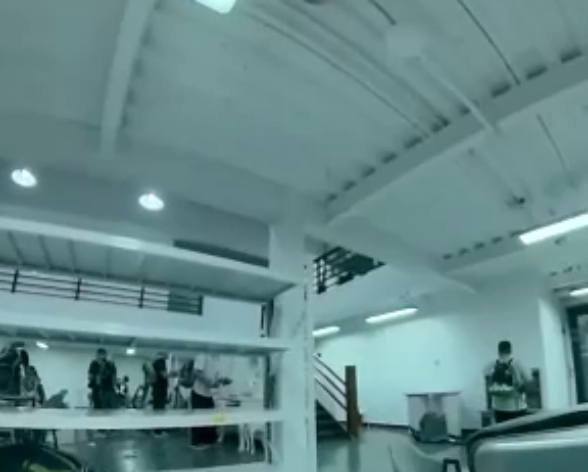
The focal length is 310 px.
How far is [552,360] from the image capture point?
315.9cm

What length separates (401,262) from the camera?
3522 millimetres

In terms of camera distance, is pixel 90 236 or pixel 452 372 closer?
pixel 90 236

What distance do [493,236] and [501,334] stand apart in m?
1.580

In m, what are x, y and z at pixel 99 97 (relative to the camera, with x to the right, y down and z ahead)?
(-1.304, -0.990, 2.017)

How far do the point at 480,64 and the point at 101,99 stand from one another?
7.762 feet

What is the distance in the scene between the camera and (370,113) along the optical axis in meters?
2.123

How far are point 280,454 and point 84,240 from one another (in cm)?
180.3

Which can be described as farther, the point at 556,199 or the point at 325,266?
the point at 325,266

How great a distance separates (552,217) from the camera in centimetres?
275.4

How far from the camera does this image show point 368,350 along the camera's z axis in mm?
4910

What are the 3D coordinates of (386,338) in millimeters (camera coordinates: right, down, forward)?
(1611, 1739, 5002)

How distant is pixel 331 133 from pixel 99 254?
67.17 inches

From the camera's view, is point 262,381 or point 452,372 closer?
point 262,381

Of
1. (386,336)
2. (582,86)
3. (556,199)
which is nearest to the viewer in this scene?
(582,86)

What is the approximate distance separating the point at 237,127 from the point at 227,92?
1.020 ft

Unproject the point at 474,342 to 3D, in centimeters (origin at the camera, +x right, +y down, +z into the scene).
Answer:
(271.3, 148.2, 393.4)

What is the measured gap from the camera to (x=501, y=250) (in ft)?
10.889

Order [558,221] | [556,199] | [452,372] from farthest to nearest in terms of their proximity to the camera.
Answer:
[452,372] → [556,199] → [558,221]

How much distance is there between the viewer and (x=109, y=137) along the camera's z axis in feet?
6.915

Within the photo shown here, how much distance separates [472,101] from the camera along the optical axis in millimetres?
1887

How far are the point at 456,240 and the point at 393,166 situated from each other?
172.1cm

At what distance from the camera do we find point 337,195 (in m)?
2.990
